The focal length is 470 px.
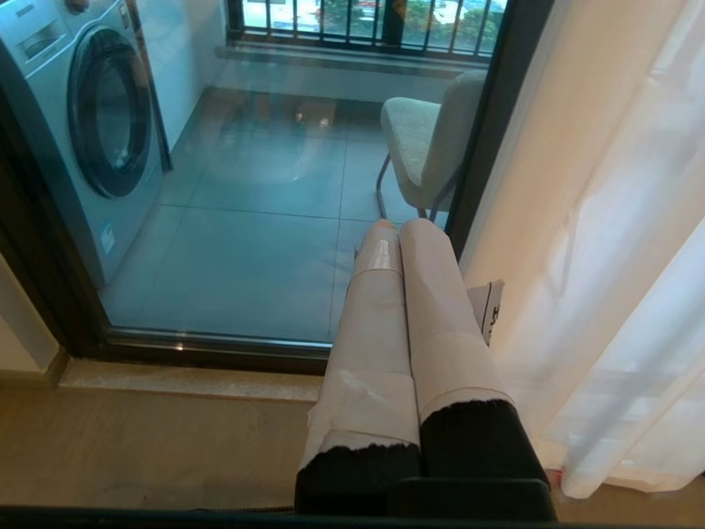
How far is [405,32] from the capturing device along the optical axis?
700mm

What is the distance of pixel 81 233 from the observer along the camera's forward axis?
1069 millimetres

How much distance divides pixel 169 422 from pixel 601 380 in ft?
3.435

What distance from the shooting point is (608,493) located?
1141mm

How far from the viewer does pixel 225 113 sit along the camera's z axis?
2.704ft

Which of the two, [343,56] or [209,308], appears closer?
[343,56]

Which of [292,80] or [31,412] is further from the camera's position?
[31,412]

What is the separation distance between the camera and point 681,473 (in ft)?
3.548

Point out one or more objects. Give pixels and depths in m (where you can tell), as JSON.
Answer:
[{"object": "washing machine", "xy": [88, 110]}, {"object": "sheer curtains", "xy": [661, 258], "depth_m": 0.674}]

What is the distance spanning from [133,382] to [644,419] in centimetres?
127.3

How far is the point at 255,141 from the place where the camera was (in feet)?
2.826

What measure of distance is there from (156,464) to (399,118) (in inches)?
39.86

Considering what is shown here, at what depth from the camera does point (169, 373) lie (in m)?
1.338

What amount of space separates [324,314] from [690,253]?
32.33 inches

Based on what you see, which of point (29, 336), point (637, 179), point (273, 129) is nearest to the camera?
point (637, 179)

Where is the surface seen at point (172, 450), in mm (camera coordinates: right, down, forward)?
(-456, 472, 1197)

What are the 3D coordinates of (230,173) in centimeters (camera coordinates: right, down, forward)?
(-23.3, -17.6, 91.7)

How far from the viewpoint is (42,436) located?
4.092ft
